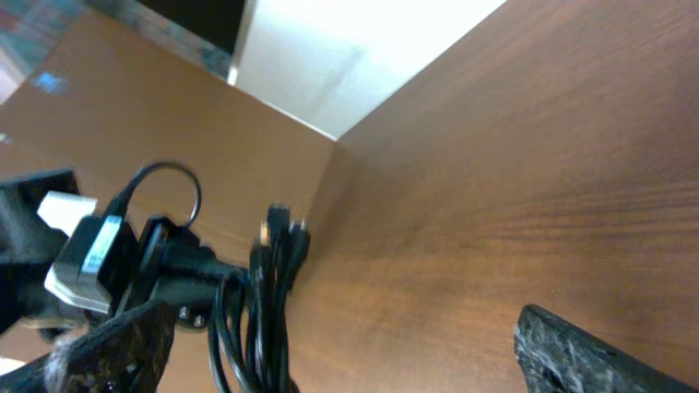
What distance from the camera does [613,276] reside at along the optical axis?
0.240m

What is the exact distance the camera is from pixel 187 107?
1000mm

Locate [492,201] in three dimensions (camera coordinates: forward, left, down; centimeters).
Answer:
(37.9, -15.6, 0.7)

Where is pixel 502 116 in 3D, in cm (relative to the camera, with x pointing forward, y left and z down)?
(42.5, -18.8, -9.5)

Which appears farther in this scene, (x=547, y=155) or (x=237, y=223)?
(x=237, y=223)

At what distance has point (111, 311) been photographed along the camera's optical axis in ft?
0.782

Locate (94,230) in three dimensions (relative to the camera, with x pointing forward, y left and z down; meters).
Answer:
(0.209, 0.150, 0.021)

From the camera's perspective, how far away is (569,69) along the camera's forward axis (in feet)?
1.178

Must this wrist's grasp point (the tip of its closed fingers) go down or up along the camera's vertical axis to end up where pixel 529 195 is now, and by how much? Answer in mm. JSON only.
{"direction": "up", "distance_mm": 34}

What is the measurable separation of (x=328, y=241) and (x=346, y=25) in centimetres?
45.3

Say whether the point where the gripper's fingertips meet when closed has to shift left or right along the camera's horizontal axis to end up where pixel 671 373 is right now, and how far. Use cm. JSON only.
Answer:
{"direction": "right", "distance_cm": 17.9}

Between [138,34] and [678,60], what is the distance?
1156 millimetres

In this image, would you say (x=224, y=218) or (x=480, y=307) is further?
(x=224, y=218)

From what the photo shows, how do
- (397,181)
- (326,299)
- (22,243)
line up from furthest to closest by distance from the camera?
1. (326,299)
2. (397,181)
3. (22,243)

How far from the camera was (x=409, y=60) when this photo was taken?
2.433 feet

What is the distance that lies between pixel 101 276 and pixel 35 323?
12.9 cm

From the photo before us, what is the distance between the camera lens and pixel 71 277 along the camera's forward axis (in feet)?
0.651

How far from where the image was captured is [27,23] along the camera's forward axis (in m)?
0.899

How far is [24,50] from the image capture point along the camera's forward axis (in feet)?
2.903

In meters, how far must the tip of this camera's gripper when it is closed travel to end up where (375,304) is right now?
0.424

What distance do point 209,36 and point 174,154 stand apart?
35.1 cm

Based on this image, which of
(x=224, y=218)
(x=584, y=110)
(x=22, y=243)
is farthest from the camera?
(x=224, y=218)

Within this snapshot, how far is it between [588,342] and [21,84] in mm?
1184

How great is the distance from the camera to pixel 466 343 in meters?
0.327

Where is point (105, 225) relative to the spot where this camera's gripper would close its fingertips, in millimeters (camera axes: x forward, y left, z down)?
(118, 146, -16)

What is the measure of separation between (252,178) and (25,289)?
0.780 metres

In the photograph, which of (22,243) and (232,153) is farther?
(232,153)
